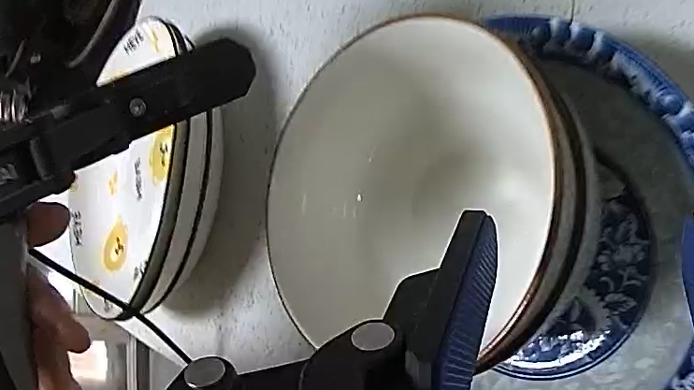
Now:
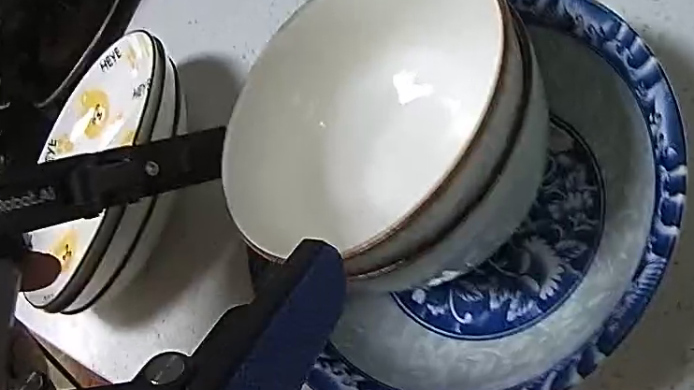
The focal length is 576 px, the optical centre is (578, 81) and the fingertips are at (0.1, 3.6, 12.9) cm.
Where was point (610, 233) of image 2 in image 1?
[659, 295]
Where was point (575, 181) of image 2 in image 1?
[626, 233]
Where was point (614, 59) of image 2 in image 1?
[668, 127]
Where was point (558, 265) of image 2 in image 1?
[607, 317]
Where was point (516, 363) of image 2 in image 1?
out of view
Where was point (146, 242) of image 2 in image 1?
[204, 227]
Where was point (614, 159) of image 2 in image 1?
[667, 220]
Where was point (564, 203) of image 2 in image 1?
[614, 255]
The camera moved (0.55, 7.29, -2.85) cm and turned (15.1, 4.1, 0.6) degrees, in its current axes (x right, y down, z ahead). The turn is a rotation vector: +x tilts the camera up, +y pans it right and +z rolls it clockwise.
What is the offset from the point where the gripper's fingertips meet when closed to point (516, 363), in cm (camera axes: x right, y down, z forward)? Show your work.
Same point in image 1: out of view, so can't triangulate
Depth ≈ 16.6 cm
Right of the camera ≈ -2.0 cm
Down from the camera ≈ 8.9 cm
Offset = (right, down, depth) − fingertips = (-2.0, 8.9, 16.6) − (0.1, 3.6, 12.9) = (-2.1, 5.3, 3.7) cm
Between the fingers? no
